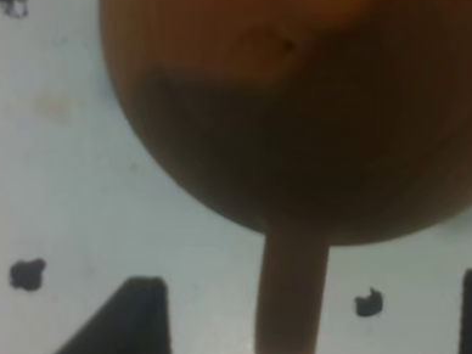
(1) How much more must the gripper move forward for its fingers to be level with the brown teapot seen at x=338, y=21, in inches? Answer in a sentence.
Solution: Along the tool axis, the brown teapot seen at x=338, y=21 sits beyond the tool tip by 0.3 in.
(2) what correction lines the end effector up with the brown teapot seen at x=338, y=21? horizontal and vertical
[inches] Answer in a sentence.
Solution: For the TCP to aim directly at the brown teapot seen at x=338, y=21, the required in-plane correction is 0.2 in right and 1.8 in up.
